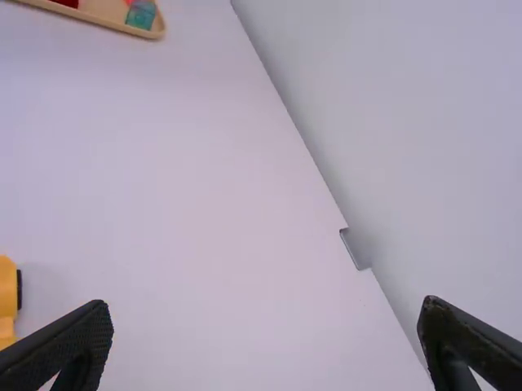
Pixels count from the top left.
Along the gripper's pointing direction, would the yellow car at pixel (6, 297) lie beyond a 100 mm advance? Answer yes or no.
no
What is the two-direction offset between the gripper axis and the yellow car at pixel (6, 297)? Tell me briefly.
Shift 153 mm to the left and 62 mm down.
